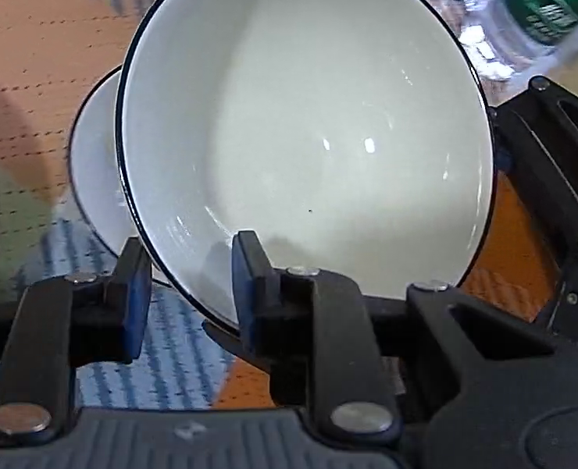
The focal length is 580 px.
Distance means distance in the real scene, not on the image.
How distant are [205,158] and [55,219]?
0.496ft

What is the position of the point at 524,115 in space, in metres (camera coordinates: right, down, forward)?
(0.087, -0.039, 0.197)

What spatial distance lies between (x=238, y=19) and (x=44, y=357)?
11.5 centimetres

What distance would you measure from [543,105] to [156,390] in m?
0.217

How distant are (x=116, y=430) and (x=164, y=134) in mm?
96

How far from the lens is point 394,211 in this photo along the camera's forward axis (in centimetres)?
18.7

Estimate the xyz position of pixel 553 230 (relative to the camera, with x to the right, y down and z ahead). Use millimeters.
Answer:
(85, 2, 175)

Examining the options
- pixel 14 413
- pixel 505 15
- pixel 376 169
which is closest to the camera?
pixel 14 413

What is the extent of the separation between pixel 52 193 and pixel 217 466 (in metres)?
0.255

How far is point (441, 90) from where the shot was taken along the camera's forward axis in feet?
0.586

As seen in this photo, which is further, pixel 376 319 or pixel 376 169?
pixel 376 169

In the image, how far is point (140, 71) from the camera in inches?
5.28

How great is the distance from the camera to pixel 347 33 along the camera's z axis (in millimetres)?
175

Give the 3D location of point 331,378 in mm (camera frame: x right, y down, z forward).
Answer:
(6, 19, 75)

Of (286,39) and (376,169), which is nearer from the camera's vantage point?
(286,39)

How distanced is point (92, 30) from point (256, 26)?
196 millimetres

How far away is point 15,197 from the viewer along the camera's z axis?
275 mm

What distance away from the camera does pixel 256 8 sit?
158 mm

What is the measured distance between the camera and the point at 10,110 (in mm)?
283

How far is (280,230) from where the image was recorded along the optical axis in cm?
18.1

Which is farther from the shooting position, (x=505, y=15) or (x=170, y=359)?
(x=505, y=15)

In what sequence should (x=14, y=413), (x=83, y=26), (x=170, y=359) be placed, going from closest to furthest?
(x=14, y=413) → (x=170, y=359) → (x=83, y=26)

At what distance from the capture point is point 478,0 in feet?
1.392
